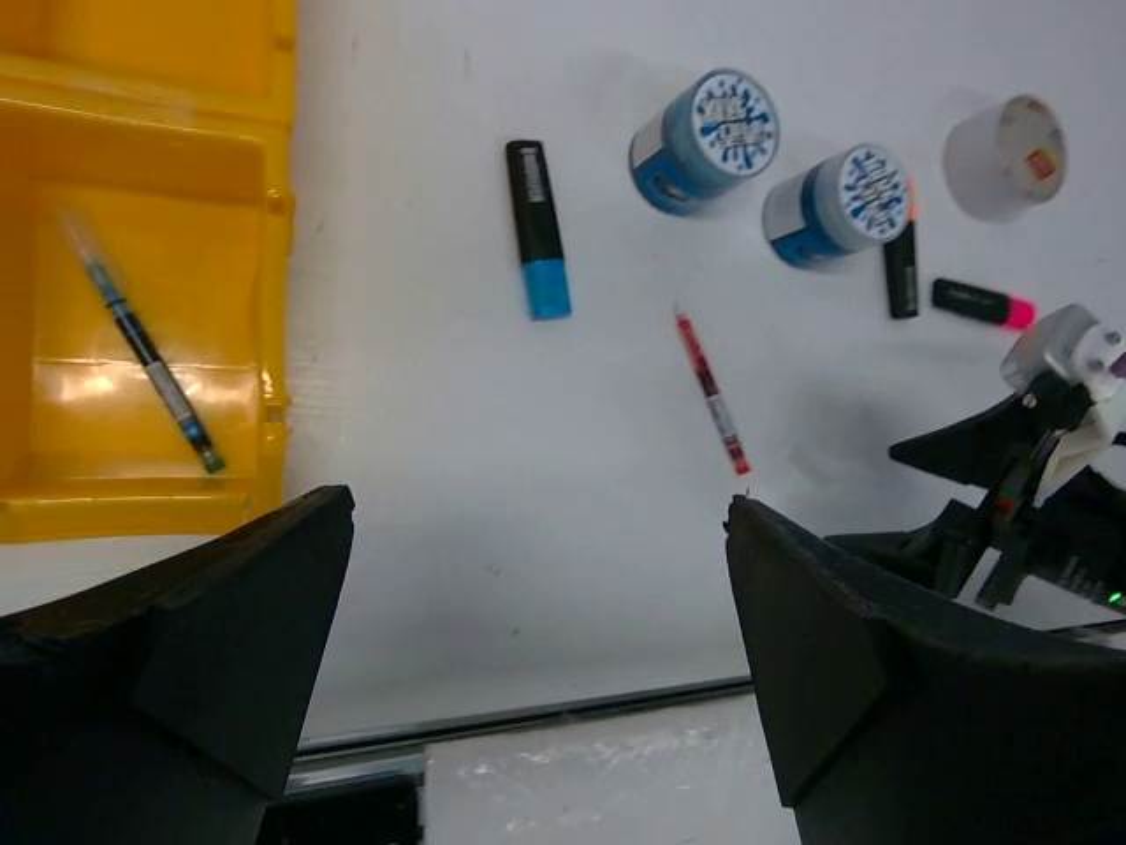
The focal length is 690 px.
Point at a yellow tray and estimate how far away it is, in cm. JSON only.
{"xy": [185, 201], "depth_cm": 34.3}
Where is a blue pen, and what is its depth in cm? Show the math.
Position in the image: (169, 391)
Endpoints: (61, 208), (217, 471)
Apparent size = √((217 − 61)² + (471 − 208)²) = 306 px
Actual size ≈ 14.2 cm
Depth = focal length × actual size ÷ apparent size = 690 × 14.2 ÷ 306 = 32.0 cm
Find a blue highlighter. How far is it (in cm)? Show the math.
Position in the image: (533, 203)
Endpoints: (523, 141), (551, 317)
Apparent size = √((551 − 523)² + (317 − 141)²) = 178 px
Actual size ≈ 10.4 cm
Depth = focal length × actual size ÷ apparent size = 690 × 10.4 ÷ 178 = 40.3 cm
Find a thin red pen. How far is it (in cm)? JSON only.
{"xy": [716, 405], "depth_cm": 46.0}
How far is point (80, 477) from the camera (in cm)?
32.2
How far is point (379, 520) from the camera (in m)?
0.378
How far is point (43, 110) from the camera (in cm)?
26.0
